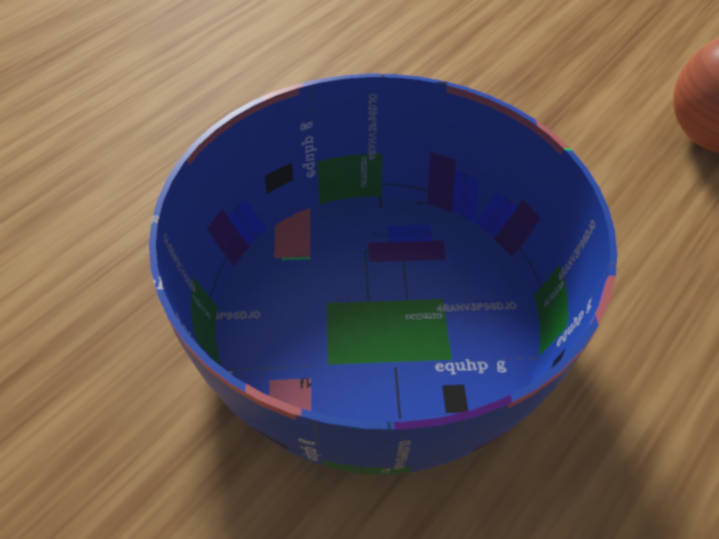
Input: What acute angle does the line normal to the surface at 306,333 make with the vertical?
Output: 0°
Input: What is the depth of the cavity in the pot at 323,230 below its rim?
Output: 3 inches
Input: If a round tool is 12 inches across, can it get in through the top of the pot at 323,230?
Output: nope
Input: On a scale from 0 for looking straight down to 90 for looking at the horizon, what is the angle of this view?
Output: 38°
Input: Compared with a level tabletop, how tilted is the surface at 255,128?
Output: 86°
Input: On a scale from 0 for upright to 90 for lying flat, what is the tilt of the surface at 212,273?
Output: 16°
